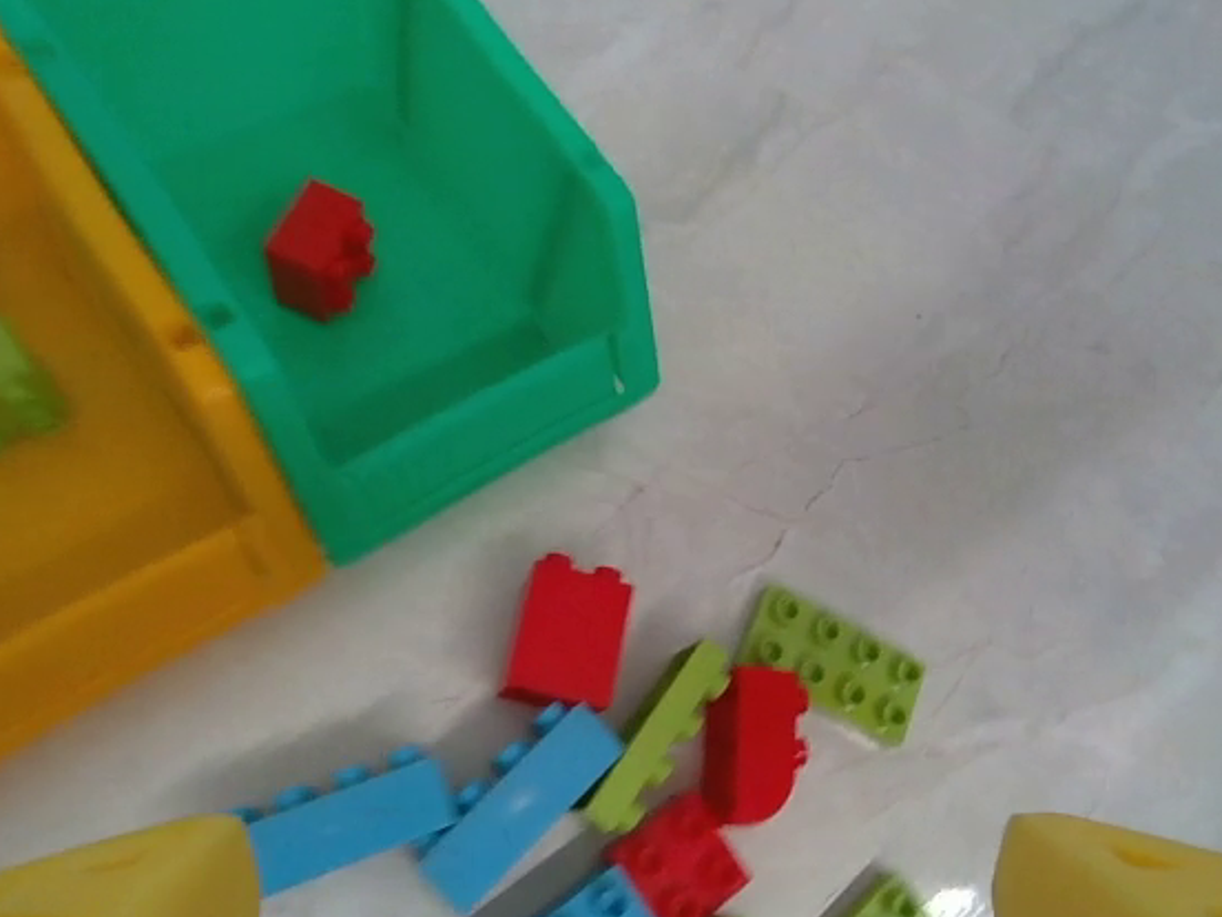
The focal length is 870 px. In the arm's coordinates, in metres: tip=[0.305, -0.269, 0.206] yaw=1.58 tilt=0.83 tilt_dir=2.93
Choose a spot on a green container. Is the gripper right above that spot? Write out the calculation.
Green container: pixel (479, 421)
Spot straight below the gripper: (488, 853)
Error right in the image ~ -0.011 m
Error up in the image ~ 0.120 m
Image right, in the arm's axes = (cos(yaw), sin(yaw)) = (cos(1.58), sin(1.58)) = (-0.009, 1.000)
Image up, in the arm's axes = (-sin(yaw), cos(yaw)) = (-1.000, -0.009)
Move = error right * image right + error up * image up = -0.011 * (-0.009, 1.000) + 0.120 * (-1.000, -0.009) = (-0.120, -0.012) m
Goal = tip + move = (0.305, -0.269) + (-0.120, -0.012) = (0.185, -0.281) m
Length of the move = sqrt((-0.120)**2 + (-0.012)**2) = 0.121 m
Lined up (within 0.02 m)? 0.121 >= 0.02, so no
